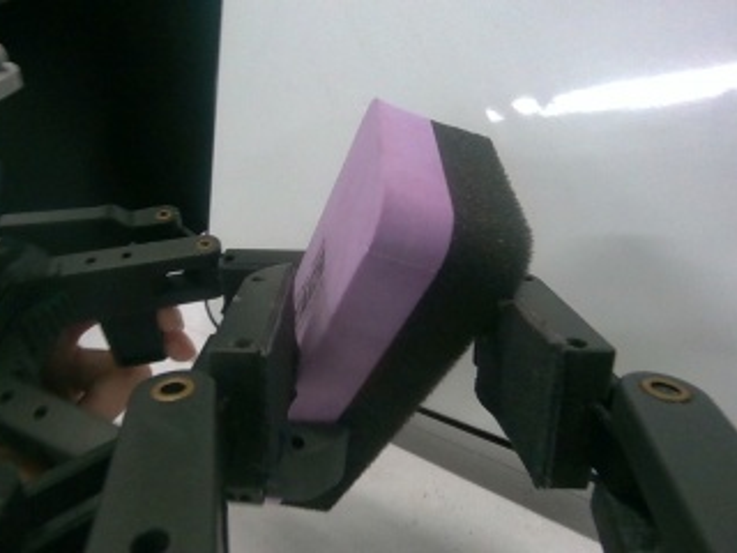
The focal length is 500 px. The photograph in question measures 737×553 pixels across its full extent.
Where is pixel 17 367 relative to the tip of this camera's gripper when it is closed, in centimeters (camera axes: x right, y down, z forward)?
(-8.9, 1.6, 0.5)

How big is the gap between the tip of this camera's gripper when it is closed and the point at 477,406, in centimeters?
9.1

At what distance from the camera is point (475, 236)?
0.082 metres

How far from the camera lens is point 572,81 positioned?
162 millimetres

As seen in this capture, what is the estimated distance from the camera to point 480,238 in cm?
8.3

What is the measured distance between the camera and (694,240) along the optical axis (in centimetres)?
13.9

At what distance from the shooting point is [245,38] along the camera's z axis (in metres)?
0.296

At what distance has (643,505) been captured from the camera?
0.216 feet

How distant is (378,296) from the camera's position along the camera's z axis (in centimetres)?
8.7

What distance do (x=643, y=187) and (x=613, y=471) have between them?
102 millimetres

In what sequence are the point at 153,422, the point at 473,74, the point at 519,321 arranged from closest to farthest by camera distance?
the point at 153,422, the point at 519,321, the point at 473,74

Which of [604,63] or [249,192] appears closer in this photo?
[604,63]

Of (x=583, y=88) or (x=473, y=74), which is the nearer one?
(x=583, y=88)

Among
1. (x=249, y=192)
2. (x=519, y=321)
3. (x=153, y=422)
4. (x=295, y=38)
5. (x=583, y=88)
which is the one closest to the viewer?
(x=153, y=422)

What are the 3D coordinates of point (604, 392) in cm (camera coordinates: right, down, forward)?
(3.5, 1.7, 7.5)

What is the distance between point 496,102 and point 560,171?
0.120 feet

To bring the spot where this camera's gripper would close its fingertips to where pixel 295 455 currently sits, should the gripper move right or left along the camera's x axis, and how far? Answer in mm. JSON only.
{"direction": "left", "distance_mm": 18}

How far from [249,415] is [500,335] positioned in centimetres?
4.6

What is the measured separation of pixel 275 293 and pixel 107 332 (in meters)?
0.100

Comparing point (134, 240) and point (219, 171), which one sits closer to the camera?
point (134, 240)

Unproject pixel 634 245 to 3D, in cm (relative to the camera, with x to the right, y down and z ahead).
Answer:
(7.7, -0.9, 14.9)

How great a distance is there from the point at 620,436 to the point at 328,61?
22.4 cm

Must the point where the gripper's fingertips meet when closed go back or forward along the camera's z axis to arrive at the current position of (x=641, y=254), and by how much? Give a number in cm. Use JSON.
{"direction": "forward", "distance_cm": 3.5}

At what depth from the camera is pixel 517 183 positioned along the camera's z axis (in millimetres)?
175

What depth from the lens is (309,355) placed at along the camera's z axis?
0.100 meters

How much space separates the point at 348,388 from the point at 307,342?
1.3 centimetres

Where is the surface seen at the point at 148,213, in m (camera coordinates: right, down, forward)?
(-0.078, -0.022, 0.173)
